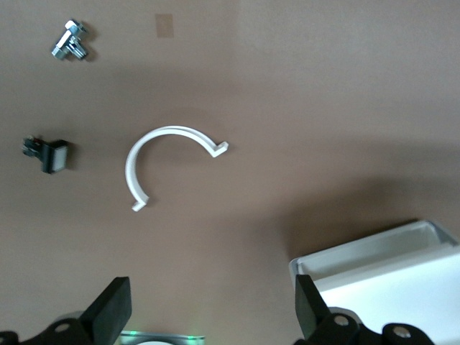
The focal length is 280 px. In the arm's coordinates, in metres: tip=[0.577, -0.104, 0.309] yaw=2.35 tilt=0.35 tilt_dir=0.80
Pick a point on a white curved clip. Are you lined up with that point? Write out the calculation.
White curved clip: at (214, 150)
Spot straight below the gripper: (223, 131)
Gap right in the picture ≈ -0.014 m
Gap up in the picture ≈ -0.026 m
Picture right, in the arm's axes = (cos(yaw), sin(yaw)) = (cos(2.35), sin(2.35)) = (-0.703, 0.711)
Picture up, in the arm's axes = (-sin(yaw), cos(yaw)) = (-0.711, -0.703)
Move = gap right × picture right + gap up × picture up = -0.014 × (-0.703, 0.711) + (-0.026) × (-0.711, -0.703) = (0.028, 0.008) m
New position = tip + move = (0.577, -0.104) + (0.028, 0.008) = (0.605, -0.096) m
Distance to move = √(0.028² + 0.008²) = 0.029 m
Lined up (within 0.02 m)? 0.029 ≥ 0.02, so no
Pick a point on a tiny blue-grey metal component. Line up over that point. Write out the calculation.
Tiny blue-grey metal component: at (69, 43)
Spot straight below the gripper: (223, 131)
Gap right in the picture ≈ -0.207 m
Gap up in the picture ≈ 0.132 m
Picture right, in the arm's axes = (cos(yaw), sin(yaw)) = (cos(2.35), sin(2.35)) = (-0.703, 0.711)
Picture up, in the arm's axes = (-sin(yaw), cos(yaw)) = (-0.711, -0.703)
Move = gap right × picture right + gap up × picture up = -0.207 × (-0.703, 0.711) + 0.132 × (-0.711, -0.703) = (0.052, -0.240) m
New position = tip + move = (0.577, -0.104) + (0.052, -0.240) = (0.629, -0.344) m
Distance to move = √(0.052² + (-0.240)²) = 0.246 m
Lined up already (within 0.02 m)? 0.246 ≥ 0.02, so no
